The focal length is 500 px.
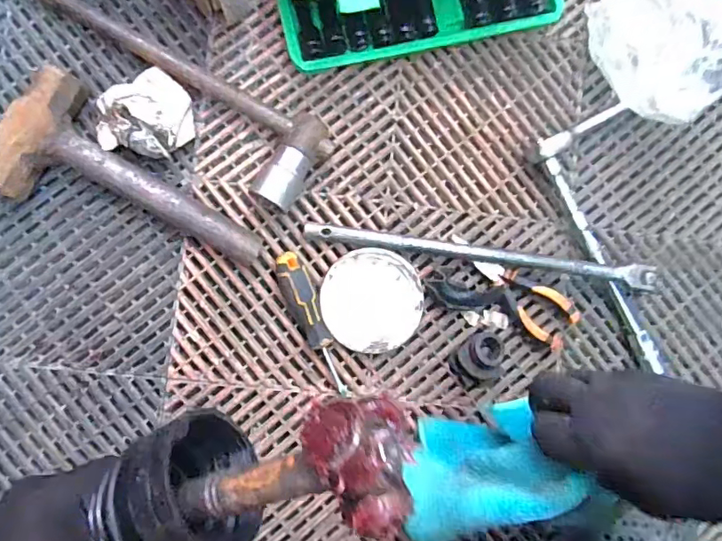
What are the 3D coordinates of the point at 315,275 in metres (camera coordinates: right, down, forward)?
(-0.047, 0.004, 0.501)

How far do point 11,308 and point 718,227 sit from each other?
0.739m

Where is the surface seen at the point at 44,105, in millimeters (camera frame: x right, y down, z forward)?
(-288, -151, 426)

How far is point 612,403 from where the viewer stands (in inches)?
12.63

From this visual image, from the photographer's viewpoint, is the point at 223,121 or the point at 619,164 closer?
the point at 223,121

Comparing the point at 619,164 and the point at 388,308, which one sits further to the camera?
the point at 619,164

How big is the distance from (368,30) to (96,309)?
0.386 m

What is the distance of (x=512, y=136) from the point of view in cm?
54.8

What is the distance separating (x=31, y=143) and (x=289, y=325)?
0.969 ft

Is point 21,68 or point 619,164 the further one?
point 619,164

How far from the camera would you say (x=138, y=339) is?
18.77 inches

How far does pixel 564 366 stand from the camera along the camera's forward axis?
1.814 ft

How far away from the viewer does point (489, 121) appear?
0.545 m

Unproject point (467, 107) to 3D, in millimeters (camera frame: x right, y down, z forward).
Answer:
(112, -175, 541)

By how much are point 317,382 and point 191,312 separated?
145mm

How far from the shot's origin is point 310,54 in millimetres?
489

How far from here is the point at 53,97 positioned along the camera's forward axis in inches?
16.91

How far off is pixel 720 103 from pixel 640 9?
14.5 cm

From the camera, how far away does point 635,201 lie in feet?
1.871

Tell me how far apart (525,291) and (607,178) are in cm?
15.4

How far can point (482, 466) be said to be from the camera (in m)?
0.405
